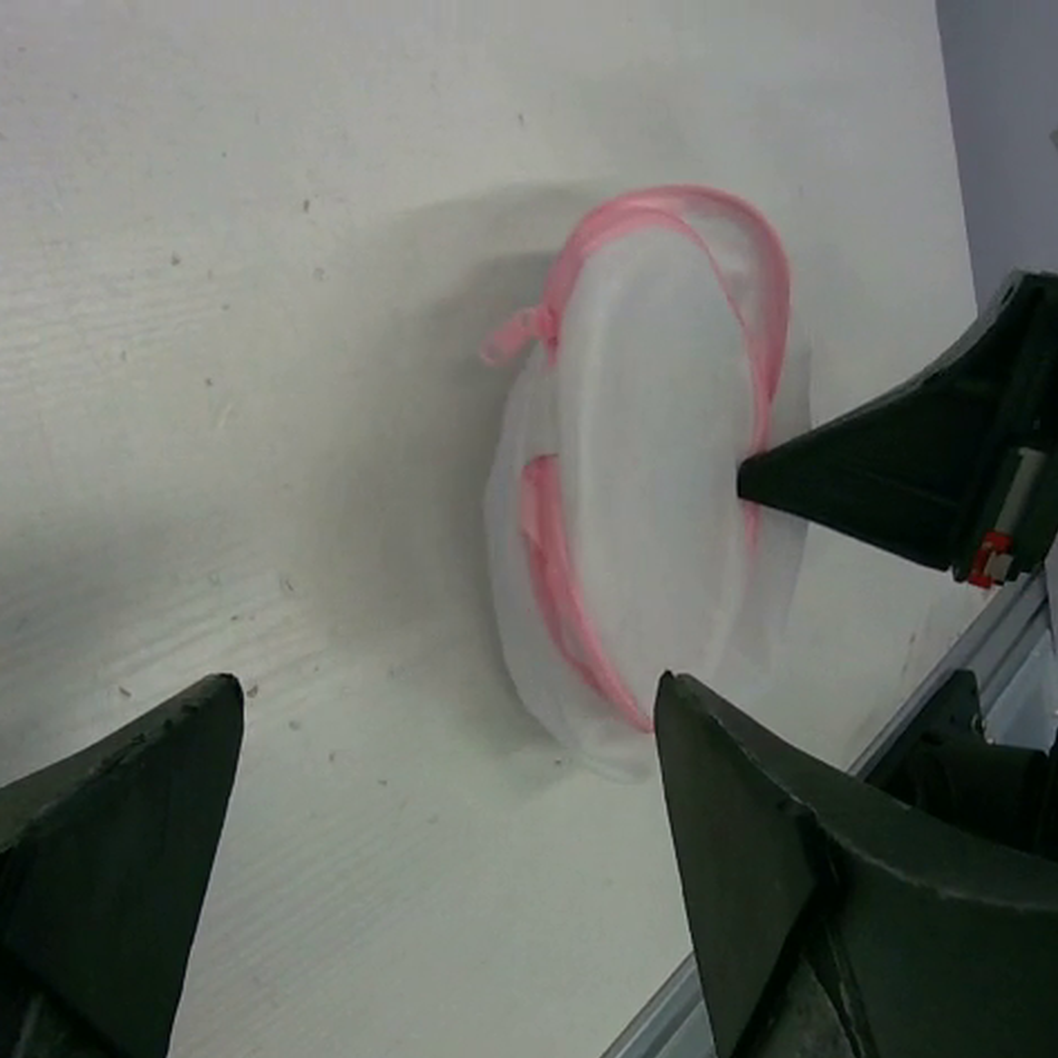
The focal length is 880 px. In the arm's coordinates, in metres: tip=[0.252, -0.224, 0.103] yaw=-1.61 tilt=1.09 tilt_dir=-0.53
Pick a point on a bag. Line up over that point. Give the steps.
Bag: pixel (636, 571)
Going straight down, the gripper lands at: (212, 655)
Gap right in the picture ≈ 0.124 m
Gap up in the picture ≈ 0.024 m
Picture right, in the arm's axes = (cos(yaw), sin(yaw)) = (cos(-1.61), sin(-1.61)) = (-0.039, -0.999)
Picture up, in the arm's axes = (-sin(yaw), cos(yaw)) = (0.999, -0.039)
Move = gap right × picture right + gap up × picture up = 0.124 × (-0.039, -0.999) + 0.024 × (0.999, -0.039) = (0.019, -0.125) m
New position = tip + move = (0.252, -0.224) + (0.019, -0.125) = (0.271, -0.349) m
Length of the move = √(0.019² + (-0.125)²) = 0.126 m
Lined up to begin with (within 0.02 m)? 0.126 ≥ 0.02, so no
